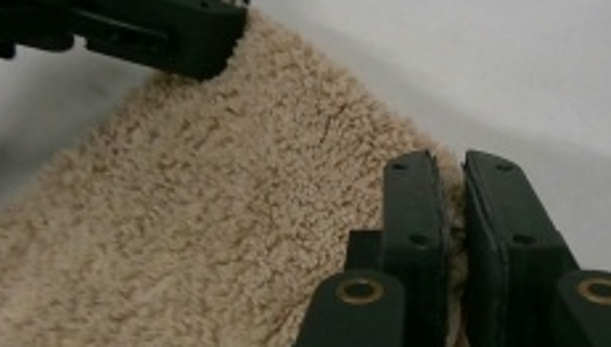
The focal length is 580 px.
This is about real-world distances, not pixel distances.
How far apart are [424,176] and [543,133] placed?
4.6 centimetres

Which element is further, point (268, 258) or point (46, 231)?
point (46, 231)

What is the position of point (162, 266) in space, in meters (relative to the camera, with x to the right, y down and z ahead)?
(-0.031, 0.021, 0.136)

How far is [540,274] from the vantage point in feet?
0.236

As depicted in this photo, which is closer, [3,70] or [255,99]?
[255,99]

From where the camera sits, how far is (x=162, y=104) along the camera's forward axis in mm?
178

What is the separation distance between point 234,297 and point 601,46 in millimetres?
99

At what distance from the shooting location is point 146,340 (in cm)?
12.2

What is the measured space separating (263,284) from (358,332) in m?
0.053

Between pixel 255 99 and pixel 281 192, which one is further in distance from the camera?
pixel 255 99

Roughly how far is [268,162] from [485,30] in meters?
0.066

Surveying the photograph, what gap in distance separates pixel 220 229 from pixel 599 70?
93 millimetres

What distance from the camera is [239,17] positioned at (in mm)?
166

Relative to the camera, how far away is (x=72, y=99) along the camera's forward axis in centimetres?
23.0

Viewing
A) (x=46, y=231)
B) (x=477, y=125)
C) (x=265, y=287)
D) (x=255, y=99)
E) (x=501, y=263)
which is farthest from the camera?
(x=46, y=231)

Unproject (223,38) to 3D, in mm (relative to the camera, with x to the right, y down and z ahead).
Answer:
(-22, -38, 167)

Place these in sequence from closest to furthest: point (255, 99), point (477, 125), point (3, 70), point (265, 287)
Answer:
point (265, 287) → point (477, 125) → point (255, 99) → point (3, 70)

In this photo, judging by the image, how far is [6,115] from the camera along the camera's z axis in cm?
25.0

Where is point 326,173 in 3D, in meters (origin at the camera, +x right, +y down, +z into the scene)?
(0.005, 0.000, 0.123)

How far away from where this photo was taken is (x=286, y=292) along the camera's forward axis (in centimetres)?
10.9

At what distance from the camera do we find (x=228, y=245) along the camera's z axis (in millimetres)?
127

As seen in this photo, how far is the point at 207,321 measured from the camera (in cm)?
11.6

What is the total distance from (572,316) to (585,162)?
2.52 inches
